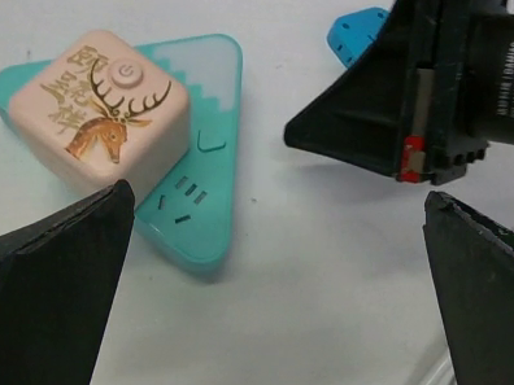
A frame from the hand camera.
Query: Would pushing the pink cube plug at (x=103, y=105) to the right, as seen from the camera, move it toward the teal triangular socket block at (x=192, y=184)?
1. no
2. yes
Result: 2
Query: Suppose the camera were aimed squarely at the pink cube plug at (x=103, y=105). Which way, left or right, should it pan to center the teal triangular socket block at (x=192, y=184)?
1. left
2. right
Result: 2
